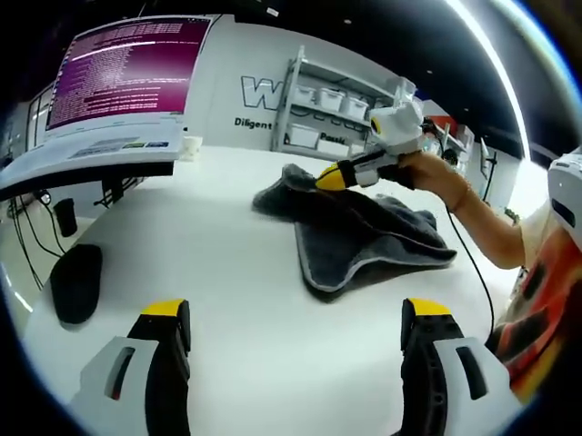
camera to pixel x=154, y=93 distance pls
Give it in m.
That's 0.211 m.
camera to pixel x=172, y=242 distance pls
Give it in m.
That's 0.202 m.
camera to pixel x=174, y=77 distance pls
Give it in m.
That's 0.219 m.
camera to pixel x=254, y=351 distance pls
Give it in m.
That's 0.114 m.
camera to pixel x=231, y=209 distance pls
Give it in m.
That's 0.315 m.
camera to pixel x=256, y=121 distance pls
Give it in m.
That's 2.451 m.
